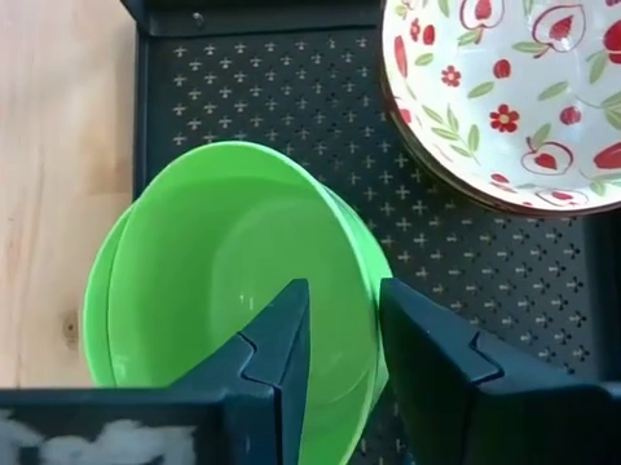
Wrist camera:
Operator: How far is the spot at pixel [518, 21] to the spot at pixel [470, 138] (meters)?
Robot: 0.056 m.
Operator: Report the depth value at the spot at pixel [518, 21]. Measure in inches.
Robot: 7.2 in.
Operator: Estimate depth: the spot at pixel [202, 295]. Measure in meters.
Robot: 0.195 m.
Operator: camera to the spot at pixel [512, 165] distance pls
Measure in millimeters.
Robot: 175 mm.
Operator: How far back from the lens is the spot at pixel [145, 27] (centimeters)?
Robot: 21.9 cm.
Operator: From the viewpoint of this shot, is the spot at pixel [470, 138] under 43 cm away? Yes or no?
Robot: Yes.
